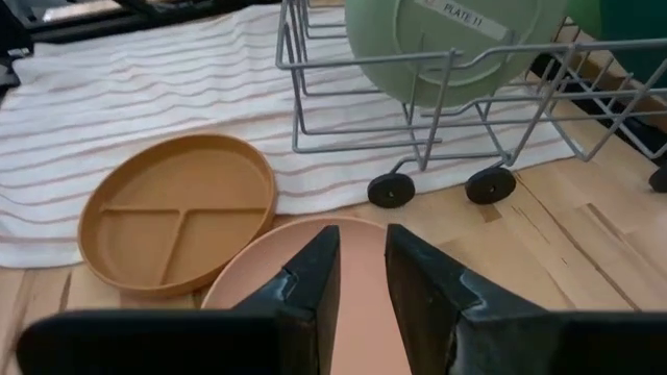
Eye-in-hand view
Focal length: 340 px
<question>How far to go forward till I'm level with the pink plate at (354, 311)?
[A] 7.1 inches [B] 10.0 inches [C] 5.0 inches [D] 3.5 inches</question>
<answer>[C]</answer>
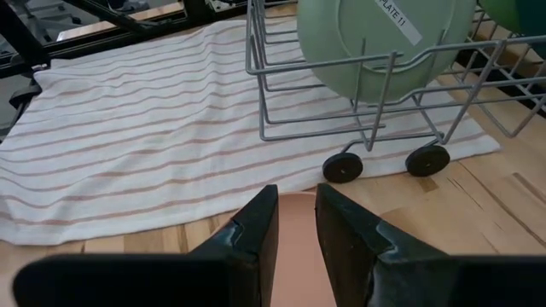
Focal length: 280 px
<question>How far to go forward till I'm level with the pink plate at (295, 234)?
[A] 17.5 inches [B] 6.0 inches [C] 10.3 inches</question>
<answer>[B]</answer>
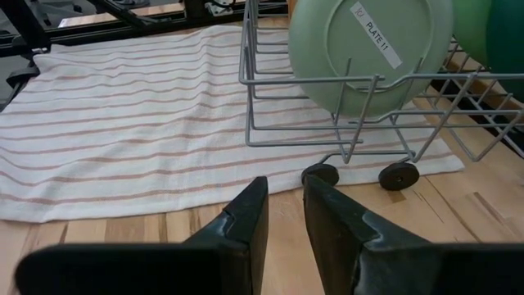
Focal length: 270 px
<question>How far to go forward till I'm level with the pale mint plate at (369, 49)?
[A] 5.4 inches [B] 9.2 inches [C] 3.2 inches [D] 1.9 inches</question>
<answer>[B]</answer>
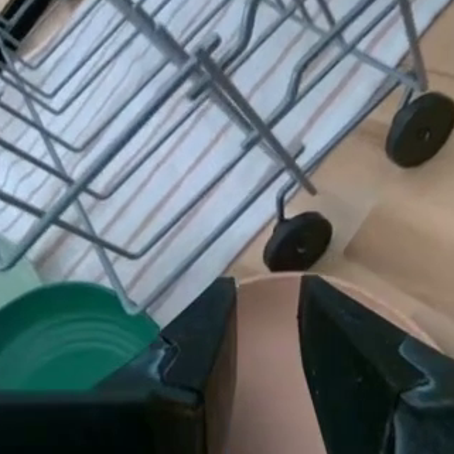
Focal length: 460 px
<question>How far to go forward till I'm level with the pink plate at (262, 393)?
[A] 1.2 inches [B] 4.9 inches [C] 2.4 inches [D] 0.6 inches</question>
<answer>[B]</answer>
